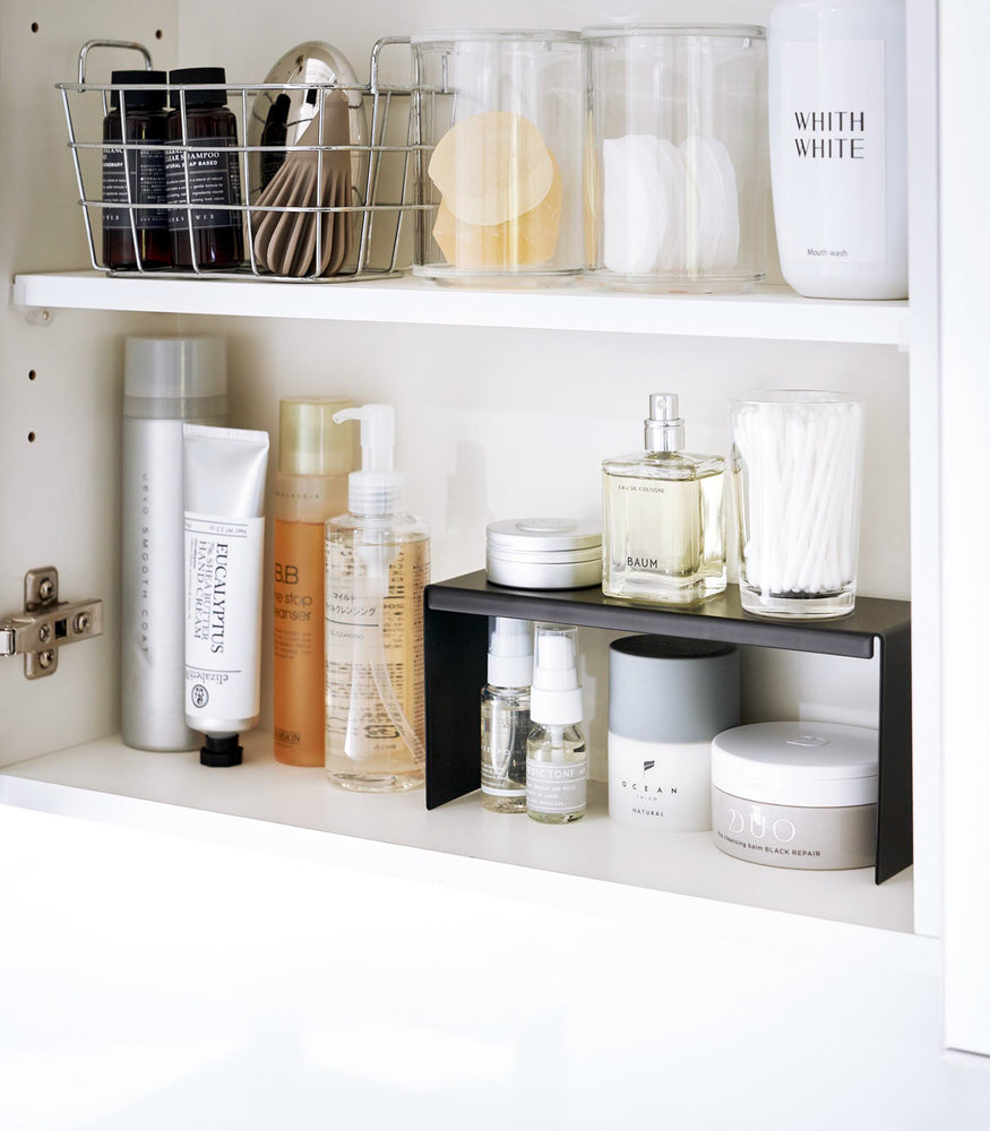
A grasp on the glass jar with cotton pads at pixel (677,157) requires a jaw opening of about 7 centimeters.
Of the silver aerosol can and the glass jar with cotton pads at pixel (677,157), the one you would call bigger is the silver aerosol can.
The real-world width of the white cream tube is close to 4 centimeters.
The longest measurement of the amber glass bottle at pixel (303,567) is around 17 centimeters.
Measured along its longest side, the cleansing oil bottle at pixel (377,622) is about 18 centimeters.
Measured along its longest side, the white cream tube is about 16 centimeters.
